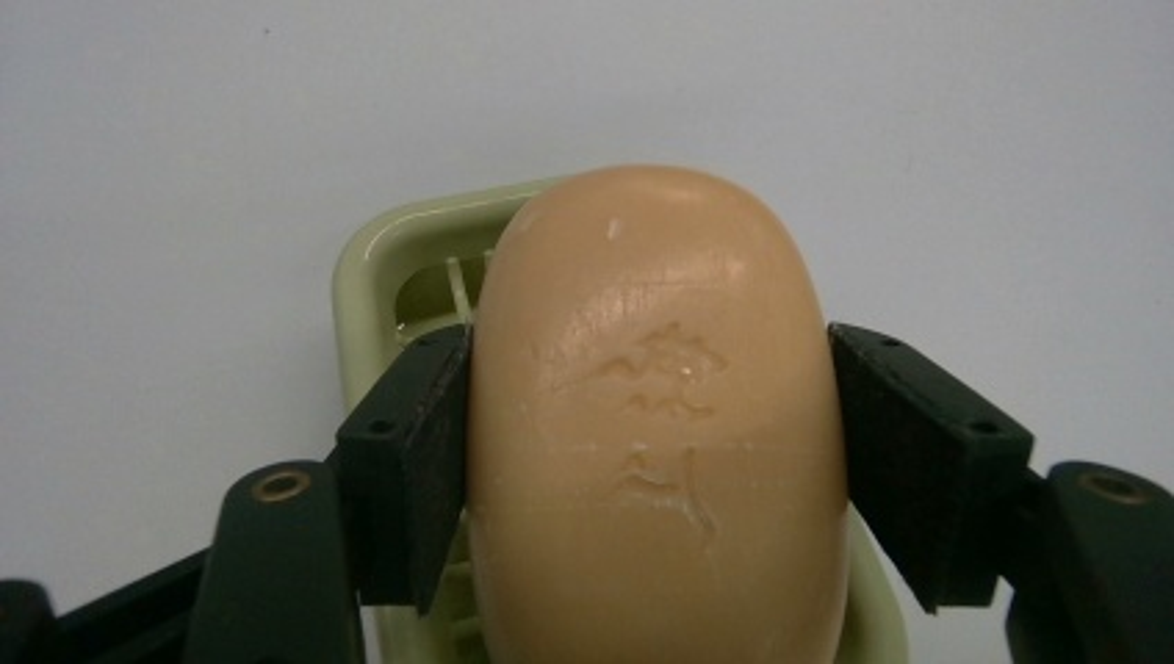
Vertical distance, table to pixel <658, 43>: 0.0 cm.
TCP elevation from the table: 3.5 cm.
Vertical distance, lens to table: 13.8 cm.
